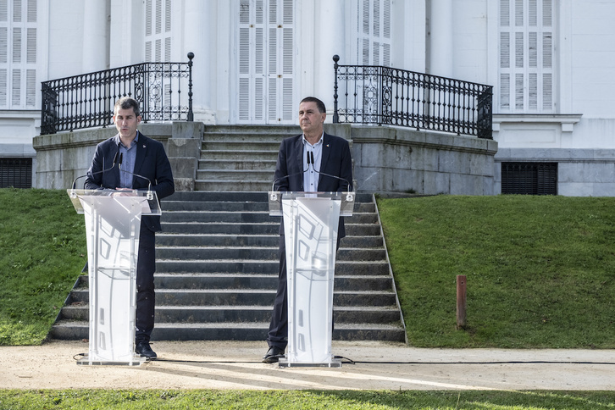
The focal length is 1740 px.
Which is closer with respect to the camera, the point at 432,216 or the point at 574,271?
the point at 574,271

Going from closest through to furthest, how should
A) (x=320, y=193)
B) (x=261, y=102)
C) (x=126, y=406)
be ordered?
(x=126, y=406) → (x=320, y=193) → (x=261, y=102)

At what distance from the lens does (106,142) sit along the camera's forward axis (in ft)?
47.3

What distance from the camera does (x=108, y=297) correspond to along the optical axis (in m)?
12.7

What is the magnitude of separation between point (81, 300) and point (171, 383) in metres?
8.08

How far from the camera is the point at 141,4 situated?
126 ft

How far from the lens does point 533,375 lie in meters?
13.3

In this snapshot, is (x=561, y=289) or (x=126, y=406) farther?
(x=561, y=289)

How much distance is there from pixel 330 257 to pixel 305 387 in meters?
1.40

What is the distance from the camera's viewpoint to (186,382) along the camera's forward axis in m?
11.9

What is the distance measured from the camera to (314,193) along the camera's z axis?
40.4 feet

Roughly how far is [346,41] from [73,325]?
19.7m

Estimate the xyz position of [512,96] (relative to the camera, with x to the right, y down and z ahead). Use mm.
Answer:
(4664, -2482, 39750)

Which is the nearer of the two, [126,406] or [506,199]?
[126,406]

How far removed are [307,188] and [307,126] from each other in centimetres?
63

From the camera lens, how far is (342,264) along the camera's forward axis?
21.7 meters

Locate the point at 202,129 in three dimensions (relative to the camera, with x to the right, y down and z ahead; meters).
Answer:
(-1.94, -1.41, 32.34)

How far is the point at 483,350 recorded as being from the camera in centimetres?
1703

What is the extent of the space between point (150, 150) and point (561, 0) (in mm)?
26725

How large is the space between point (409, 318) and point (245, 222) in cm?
631

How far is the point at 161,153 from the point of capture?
14.6 meters

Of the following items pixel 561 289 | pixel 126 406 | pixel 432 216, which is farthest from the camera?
pixel 432 216

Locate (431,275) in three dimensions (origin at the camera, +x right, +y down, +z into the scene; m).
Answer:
(1.48, 0.84, 20.75)
